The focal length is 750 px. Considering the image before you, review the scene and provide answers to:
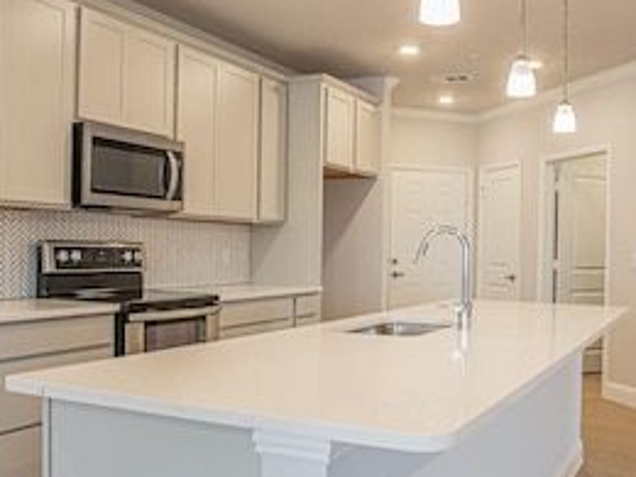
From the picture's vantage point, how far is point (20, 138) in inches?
133

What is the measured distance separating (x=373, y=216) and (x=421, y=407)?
4647 millimetres

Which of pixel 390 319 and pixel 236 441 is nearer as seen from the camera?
pixel 236 441

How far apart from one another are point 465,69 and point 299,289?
2.20m

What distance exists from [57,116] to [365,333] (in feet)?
6.19

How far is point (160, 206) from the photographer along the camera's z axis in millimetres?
4106

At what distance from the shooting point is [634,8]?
13.7ft

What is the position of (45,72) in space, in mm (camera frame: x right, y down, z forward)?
(-1224, -749, 3486)

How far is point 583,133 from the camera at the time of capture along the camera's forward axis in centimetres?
605

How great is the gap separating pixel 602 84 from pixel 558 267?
1.73 m

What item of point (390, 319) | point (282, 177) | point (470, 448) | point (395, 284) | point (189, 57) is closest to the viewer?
point (470, 448)

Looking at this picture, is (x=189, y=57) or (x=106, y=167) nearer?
(x=106, y=167)

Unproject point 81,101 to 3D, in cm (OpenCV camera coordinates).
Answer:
(-112, -65, 368)

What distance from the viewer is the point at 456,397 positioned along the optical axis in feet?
4.64

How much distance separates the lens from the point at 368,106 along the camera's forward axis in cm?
578

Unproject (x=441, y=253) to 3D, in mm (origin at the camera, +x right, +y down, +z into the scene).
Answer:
(1208, 147, 7173)

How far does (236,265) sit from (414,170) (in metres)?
2.48

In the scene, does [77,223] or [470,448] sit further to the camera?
[77,223]

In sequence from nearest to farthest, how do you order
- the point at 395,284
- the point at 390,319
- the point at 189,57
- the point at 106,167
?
the point at 390,319, the point at 106,167, the point at 189,57, the point at 395,284

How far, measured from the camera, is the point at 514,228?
690 centimetres

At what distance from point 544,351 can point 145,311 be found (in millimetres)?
2049

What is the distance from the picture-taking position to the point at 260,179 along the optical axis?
5088 millimetres

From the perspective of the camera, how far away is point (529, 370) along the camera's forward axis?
68.5 inches
